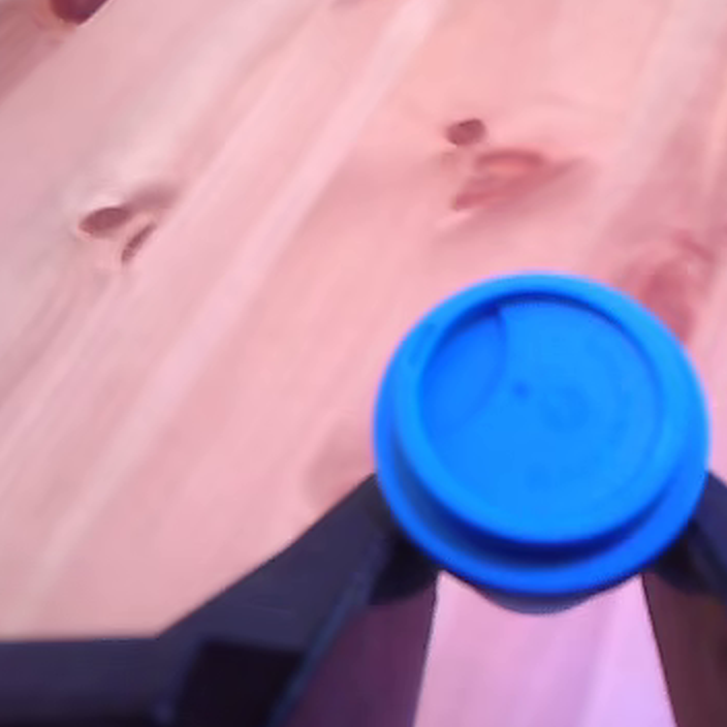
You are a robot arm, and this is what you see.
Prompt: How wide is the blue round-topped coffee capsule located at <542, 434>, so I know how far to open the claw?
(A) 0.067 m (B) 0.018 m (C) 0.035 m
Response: C

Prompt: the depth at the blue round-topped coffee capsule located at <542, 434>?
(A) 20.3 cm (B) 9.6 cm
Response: B

